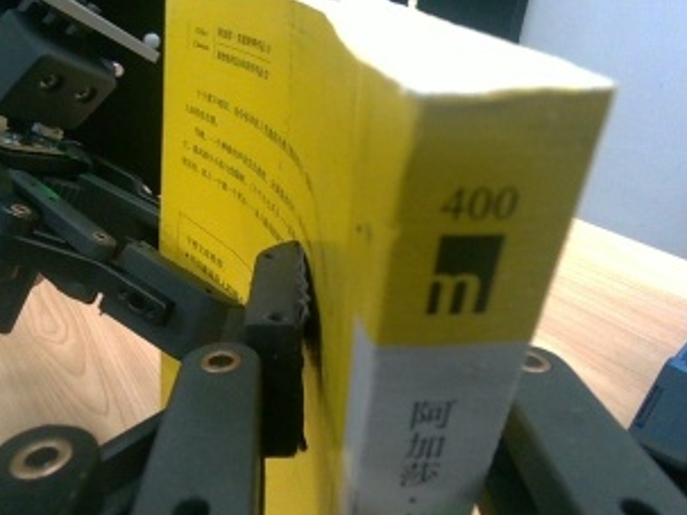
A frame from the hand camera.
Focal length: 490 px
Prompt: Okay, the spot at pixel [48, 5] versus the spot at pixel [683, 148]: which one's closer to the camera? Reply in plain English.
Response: The spot at pixel [48, 5] is closer to the camera.

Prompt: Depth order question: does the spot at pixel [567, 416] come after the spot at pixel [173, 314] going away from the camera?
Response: No

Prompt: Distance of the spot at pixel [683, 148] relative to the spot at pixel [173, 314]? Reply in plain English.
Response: roughly 186.2 cm

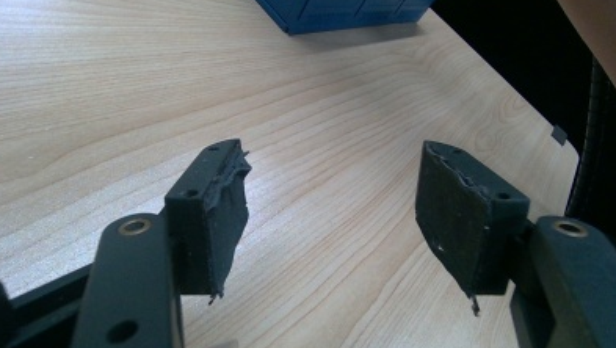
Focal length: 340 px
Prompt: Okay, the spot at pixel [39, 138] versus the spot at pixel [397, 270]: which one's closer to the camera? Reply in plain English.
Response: The spot at pixel [39, 138] is closer to the camera.

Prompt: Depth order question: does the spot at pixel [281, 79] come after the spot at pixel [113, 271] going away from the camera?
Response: Yes

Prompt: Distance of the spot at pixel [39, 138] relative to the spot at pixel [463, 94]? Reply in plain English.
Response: roughly 38.6 cm

